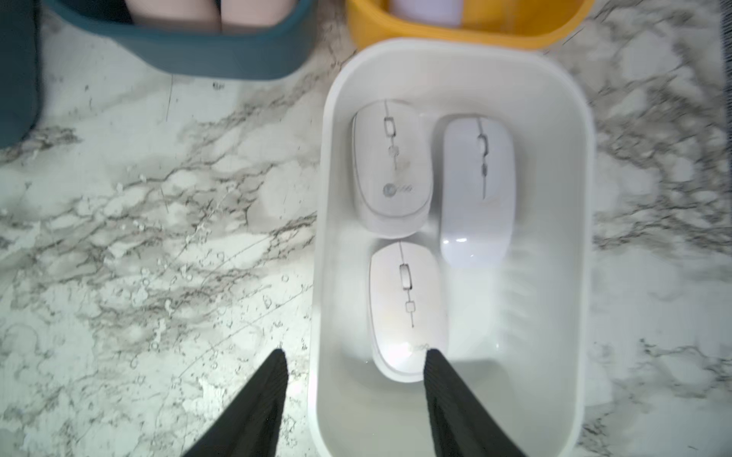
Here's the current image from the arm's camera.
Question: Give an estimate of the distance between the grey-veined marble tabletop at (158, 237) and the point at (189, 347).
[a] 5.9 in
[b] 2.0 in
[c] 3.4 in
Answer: [c]

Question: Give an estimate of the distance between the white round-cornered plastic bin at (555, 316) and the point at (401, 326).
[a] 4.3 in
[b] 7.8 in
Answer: [a]

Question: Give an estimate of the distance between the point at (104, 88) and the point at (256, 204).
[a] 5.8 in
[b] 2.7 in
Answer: [a]

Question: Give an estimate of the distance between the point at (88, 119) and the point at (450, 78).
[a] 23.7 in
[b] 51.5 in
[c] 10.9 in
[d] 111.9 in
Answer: [c]

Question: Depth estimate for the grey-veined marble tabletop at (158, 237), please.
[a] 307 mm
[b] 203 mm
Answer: [b]

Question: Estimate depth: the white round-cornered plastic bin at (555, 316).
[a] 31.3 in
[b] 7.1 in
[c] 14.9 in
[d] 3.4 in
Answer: [b]

